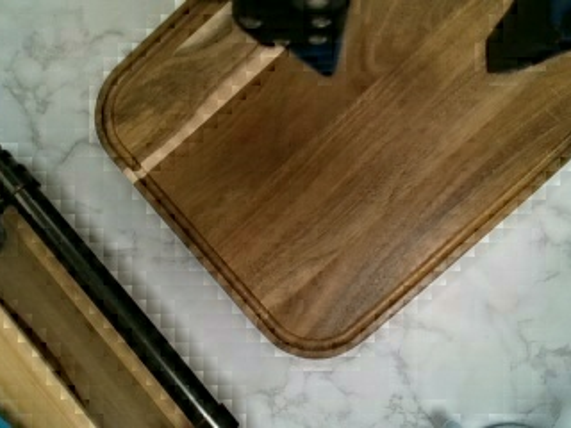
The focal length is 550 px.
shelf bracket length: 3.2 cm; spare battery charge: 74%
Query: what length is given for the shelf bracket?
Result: 3.2 cm
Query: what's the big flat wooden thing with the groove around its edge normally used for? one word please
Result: cutting
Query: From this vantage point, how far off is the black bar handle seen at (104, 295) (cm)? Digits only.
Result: 38.3
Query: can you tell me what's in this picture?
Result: a wooden board with rounded corners and a groove around its edge sits on a white marbled surface, with a black bar and some lighter wood at the lower left and dark gripper fingers at the top.
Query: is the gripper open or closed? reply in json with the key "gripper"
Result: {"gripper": "open"}
